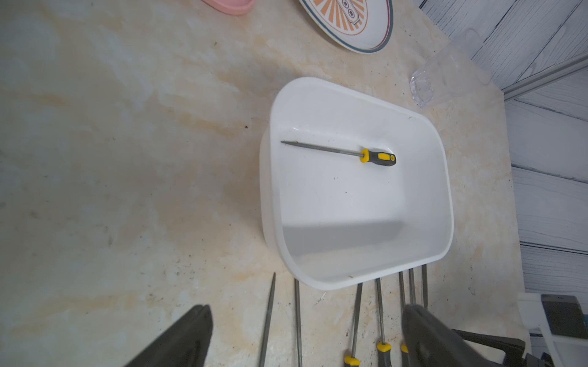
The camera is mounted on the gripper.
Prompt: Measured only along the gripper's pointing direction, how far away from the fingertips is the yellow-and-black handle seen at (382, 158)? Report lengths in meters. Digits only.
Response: 0.203

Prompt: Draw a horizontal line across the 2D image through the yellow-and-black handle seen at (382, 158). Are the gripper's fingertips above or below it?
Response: below

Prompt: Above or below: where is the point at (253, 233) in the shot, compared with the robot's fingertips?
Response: above

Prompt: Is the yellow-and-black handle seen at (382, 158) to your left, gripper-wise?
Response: nope

